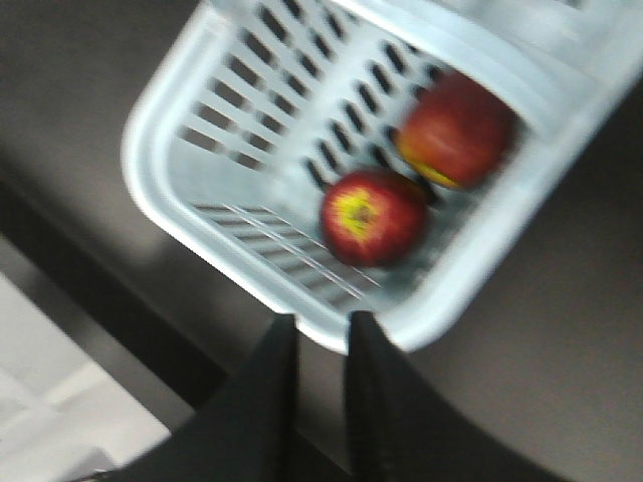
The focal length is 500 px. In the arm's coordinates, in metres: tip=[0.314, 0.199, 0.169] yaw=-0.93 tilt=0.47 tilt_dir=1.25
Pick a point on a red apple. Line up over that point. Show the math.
Red apple: at (374, 211)
Spot straight below the gripper: (320, 353)
Offset right in the picture ≈ -0.018 m (measured in the arm's xy plane; from this camera angle, the point appears right of the landing spot)
Offset up in the picture ≈ 0.043 m
Picture right, in the arm's axes = (cos(yaw), sin(yaw)) = (cos(-0.93), sin(-0.93)) = (0.598, -0.802)
Picture up, in the arm's axes = (-sin(yaw), cos(yaw)) = (0.802, 0.598)
Move = offset right · picture right + offset up · picture up = -0.018 · (0.598, -0.802) + 0.043 · (0.802, 0.598) = (0.024, 0.040) m
Target = tip + move = (0.314, 0.199) + (0.024, 0.040) = (0.338, 0.239) m
Distance to move = √(0.024² + 0.040²) = 0.047 m
Lined up before moving (within 0.02 m)? 0.047 ≥ 0.02, so no
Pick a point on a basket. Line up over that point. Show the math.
Basket: at (273, 95)
Spot straight below the gripper: (320, 353)
Offset right in the picture ≈ -0.090 m
Offset up in the picture ≈ 0.123 m
Picture right, in the arm's axes = (cos(yaw), sin(yaw)) = (cos(-0.93), sin(-0.93)) = (0.598, -0.802)
Picture up, in the arm's axes = (-sin(yaw), cos(yaw)) = (0.802, 0.598)
Move = offset right · picture right + offset up · picture up = -0.090 · (0.598, -0.802) + 0.123 · (0.802, 0.598) = (0.045, 0.146) m
Target = tip + move = (0.314, 0.199) + (0.045, 0.146) = (0.359, 0.345) m
Distance to move = √(0.045² + 0.146²) = 0.153 m
Lined up before moving (within 0.02 m)? 0.153 ≥ 0.02, so no
